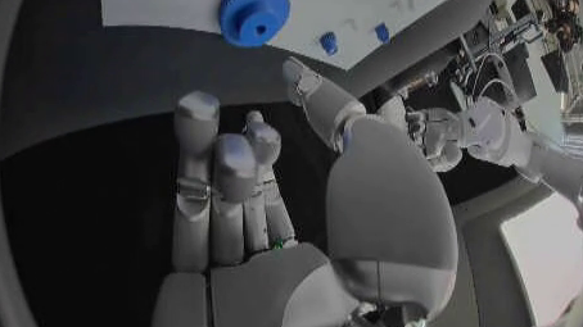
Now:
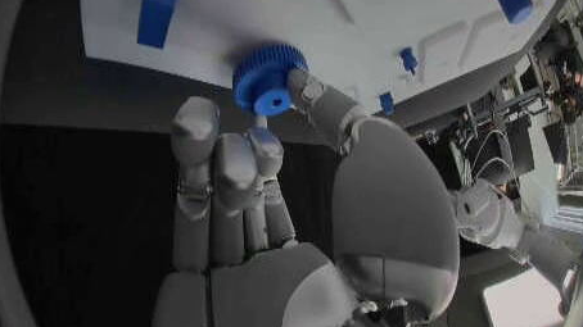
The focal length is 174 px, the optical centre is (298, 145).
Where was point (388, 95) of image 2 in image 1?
[383, 27]
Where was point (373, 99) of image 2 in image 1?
[369, 33]
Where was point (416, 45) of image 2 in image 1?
out of view
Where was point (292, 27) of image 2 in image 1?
out of view
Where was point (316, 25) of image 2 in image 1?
out of view
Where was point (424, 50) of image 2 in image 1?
out of view
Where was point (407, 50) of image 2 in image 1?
out of view
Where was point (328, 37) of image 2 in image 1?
out of view
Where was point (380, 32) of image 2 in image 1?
out of view
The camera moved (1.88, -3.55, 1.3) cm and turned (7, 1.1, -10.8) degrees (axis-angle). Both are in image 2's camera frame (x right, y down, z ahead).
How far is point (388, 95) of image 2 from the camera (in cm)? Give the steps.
In image 1: (383, 27)
Lens distortion: too large to triangulate
Depth by eye ≈ 23.6 cm
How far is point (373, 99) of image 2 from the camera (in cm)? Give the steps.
In image 1: (369, 33)
Lens distortion: too large to triangulate
Depth by eye ≈ 25.5 cm
